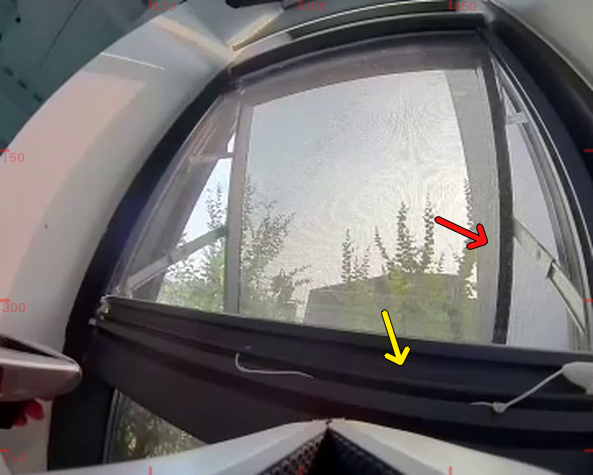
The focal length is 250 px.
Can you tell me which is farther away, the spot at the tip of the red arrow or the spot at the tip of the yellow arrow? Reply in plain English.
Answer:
The spot at the tip of the red arrow is the more distant one.
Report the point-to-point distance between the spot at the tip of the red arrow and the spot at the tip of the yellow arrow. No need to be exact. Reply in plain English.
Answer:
Roughly 0.41 metres in a straight line.
